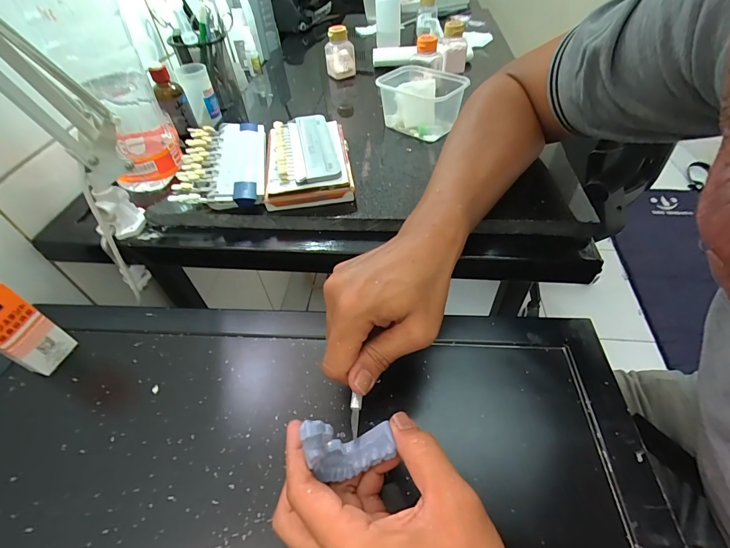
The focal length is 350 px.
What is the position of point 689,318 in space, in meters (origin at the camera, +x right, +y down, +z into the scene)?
(1.054, 0.144, 1.142)

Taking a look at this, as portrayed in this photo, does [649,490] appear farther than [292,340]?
No

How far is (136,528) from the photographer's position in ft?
0.827

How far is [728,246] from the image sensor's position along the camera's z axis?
7.5 cm

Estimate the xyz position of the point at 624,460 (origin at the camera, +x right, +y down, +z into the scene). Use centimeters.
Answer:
(19.6, 14.1, 26.5)

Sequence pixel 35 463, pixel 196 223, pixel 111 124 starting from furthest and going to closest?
1. pixel 196 223
2. pixel 111 124
3. pixel 35 463

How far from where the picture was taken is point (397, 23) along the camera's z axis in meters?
0.722

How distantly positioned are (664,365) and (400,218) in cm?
115.3

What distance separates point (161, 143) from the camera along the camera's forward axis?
425 mm

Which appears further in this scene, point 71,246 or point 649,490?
point 71,246

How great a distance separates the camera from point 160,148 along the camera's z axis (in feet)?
1.398

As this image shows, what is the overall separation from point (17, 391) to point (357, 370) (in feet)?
1.085

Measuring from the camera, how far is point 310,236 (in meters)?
0.382

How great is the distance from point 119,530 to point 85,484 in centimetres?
5.0

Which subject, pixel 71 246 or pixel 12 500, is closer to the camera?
pixel 12 500

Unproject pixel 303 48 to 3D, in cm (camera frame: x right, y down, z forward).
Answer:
(-15.2, -55.5, 86.6)

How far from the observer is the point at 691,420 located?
1.248 ft

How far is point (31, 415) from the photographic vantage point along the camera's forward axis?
1.024ft

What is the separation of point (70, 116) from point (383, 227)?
1.018 ft

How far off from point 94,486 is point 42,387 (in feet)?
0.410

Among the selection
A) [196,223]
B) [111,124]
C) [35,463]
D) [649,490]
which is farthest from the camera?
[196,223]

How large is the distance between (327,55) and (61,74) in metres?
0.437

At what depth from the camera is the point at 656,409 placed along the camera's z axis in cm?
40.0
